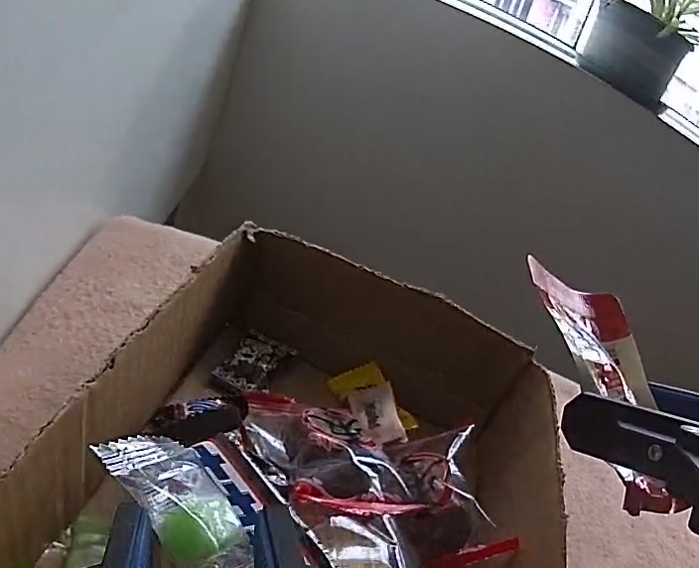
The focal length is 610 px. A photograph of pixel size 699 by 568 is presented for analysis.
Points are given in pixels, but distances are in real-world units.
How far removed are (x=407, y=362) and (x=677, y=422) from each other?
173mm

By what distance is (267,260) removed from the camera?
1.001ft

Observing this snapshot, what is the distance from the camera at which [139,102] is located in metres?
0.389

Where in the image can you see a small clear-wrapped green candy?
[201, 529]

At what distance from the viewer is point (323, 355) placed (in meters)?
0.318

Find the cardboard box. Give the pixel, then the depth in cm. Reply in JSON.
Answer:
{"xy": [543, 499], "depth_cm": 22.7}

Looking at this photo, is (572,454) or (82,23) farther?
(572,454)

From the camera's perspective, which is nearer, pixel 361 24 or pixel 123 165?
pixel 123 165

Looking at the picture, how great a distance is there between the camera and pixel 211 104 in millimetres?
672

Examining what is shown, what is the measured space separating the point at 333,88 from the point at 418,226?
21.9cm

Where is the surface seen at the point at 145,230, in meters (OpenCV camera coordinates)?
(-0.130, -0.036, 0.378)

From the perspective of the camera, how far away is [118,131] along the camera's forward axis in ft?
1.179

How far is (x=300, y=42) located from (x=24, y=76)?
0.567 metres

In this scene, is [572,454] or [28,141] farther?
[572,454]

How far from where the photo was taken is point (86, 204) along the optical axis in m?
0.341

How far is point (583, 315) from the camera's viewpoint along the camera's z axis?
22.6 cm

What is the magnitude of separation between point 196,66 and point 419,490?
442mm

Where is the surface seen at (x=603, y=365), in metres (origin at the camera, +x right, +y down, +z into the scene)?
(0.095, 0.027, 0.210)

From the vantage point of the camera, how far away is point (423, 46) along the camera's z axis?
72.3 centimetres
